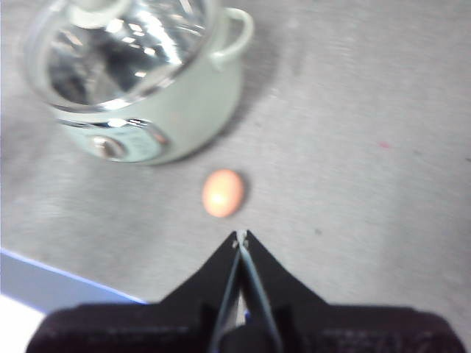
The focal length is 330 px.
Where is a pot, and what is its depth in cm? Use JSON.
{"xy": [158, 110], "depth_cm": 34.5}
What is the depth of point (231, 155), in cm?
44.0
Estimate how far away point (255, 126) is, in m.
0.452
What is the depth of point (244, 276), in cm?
11.0
